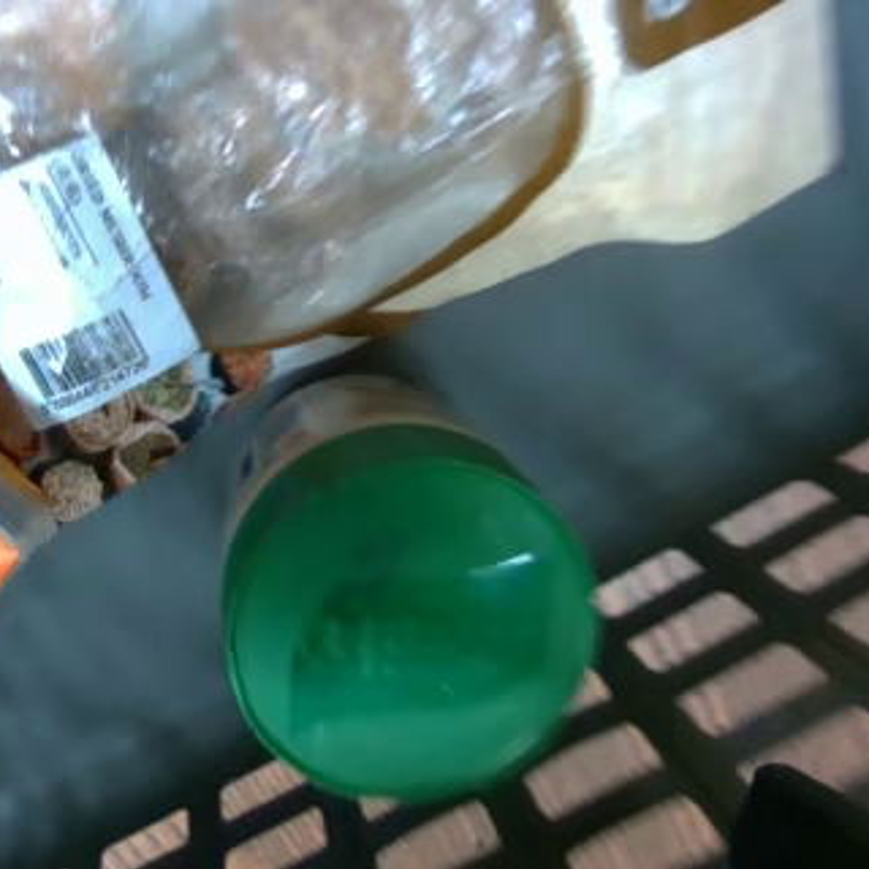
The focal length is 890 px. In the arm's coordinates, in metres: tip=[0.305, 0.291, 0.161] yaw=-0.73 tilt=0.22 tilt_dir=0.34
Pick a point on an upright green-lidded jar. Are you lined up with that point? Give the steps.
Upright green-lidded jar: pixel (403, 623)
Spot straight below the gripper: (284, 598)
Offset right in the picture ≈ 0.021 m
Offset up in the picture ≈ -0.004 m
Picture right, in the arm's axes = (cos(yaw), sin(yaw)) = (cos(-0.73), sin(-0.73)) = (0.745, -0.667)
Picture up, in the arm's axes = (-sin(yaw), cos(yaw)) = (0.667, 0.745)
Move = offset right × picture right + offset up × picture up = 0.021 × (0.745, -0.667) + (-0.004) × (0.667, 0.745) = (0.013, -0.017) m
Target = tip + move = (0.305, 0.291) + (0.013, -0.017) = (0.318, 0.274) m
Length of the move = √(0.013² + (-0.017)²) = 0.021 m
Lined up (within 0.02 m)? 0.021 ≥ 0.02, so no
